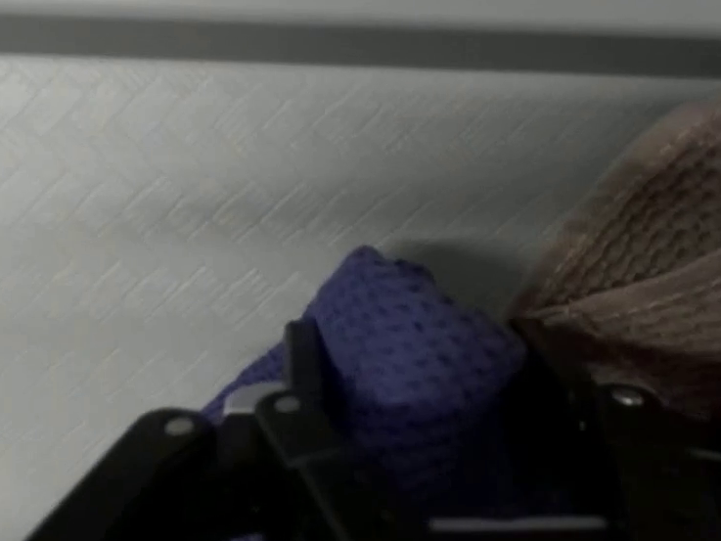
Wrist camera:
the surface at <22, 2> depth:
149 mm
estimated depth of the surface at <243, 235>:
179 mm
the surface at <420, 342> distance from viewpoint:
139 mm
distance camera to the surface at <631, 270>:
176 mm
the surface at <60, 67> depth estimate:
163 mm
